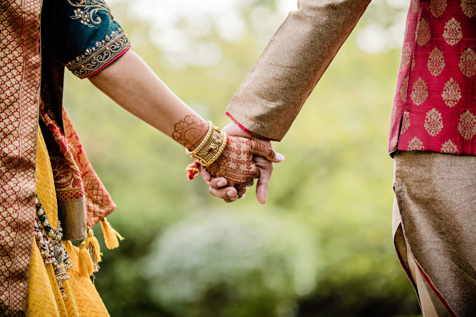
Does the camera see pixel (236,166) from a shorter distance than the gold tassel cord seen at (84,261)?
no
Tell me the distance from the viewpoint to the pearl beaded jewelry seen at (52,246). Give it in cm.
about 81.0 centimetres
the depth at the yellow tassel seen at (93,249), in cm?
about 94.5 centimetres
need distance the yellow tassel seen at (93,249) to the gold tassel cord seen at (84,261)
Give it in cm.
about 6.6 centimetres
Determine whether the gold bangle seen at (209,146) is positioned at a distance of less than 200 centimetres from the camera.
yes
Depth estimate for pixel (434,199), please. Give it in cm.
about 84.0 centimetres
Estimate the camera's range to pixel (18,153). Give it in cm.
about 74.4 centimetres
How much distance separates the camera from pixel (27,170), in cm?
about 75.1 centimetres
